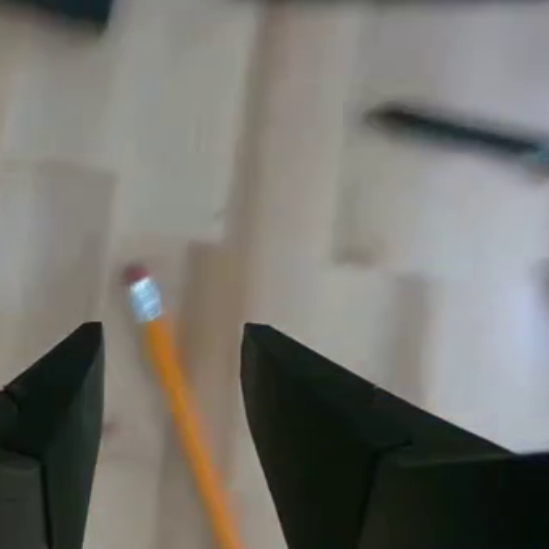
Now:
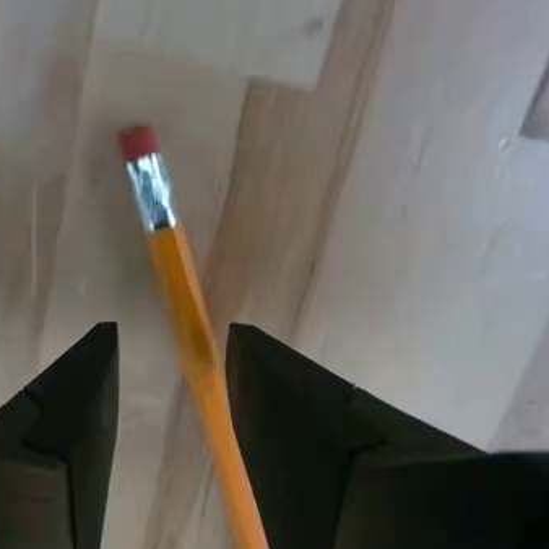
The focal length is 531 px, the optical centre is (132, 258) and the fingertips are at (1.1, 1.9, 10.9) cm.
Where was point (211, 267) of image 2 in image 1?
[179, 346]
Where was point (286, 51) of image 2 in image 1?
[205, 227]
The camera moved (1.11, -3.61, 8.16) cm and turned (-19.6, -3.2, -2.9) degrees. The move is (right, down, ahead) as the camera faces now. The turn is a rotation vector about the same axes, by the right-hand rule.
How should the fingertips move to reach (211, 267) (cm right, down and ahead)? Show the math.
Match in image 1: (179, 346)
Lens distortion: small
Corrected for the turn = (179, 346) rotated by (19.6, 3.2, 2.9) degrees = (210, 166)
Shift in y = 166 - 267 = -101 px
Pixels from centre = 166 - 258 = -92 px
Depth = (focal length * move down - pixels from centre * move ahead) / shift = (531 * (-3.61) - (-92) * 8.16) / (-101) = (-1916.91 - (-750.72)) / (-101) = -1166.19 / (-101) = 11.5 cm
Right of the camera = (x - centre x) * depth / focal length = (211 - 132) * 11.5 / 531 = 1.7 cm
Down from the camera = (y - centre y) * depth / focal length = (267 - 258) * 11.5 / 531 = 0.2 cm
From the fingertips = (right, down, depth) - fingertips = (1.7, 0.2, 11.5) - (1.1, 1.9, 10.9) = (0.6, -1.7, 0.6) cm
If I closed now, would that point be between the fingertips? maybe
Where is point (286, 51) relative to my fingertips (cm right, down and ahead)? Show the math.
Match in image 1: (205, 227)
Lens distortion: small
Corrected for the turn = (205, 227) rotated by (19.6, 3.2, 2.9) degrees = (250, 37)
Shift in x = 250 - 286 = -36 px
Pixels from centre = 250 - 132 = 118 px
Depth = (focal length * move right - pixels from centre * move ahead) / shift = (531 * 1.11 - 118 * 8.16) / (-36) = (589.41 - 962.88) / (-36) = -373.47 / (-36) = 10.4 cm
Right of the camera = (x - centre x) * depth / focal length = (286 - 132) * 10.4 / 531 = 3.0 cm
Down from the camera = (y - centre y) * depth / focal length = (51 - 258) * 10.4 / 531 = -4.1 cm
From the fingertips = (right, down, depth) - fingertips = (3.0, -4.1, 10.4) - (1.1, 1.9, 10.9) = (1.9, -6.0, -0.5) cm
If I closed now, would that point be between the fingertips? no
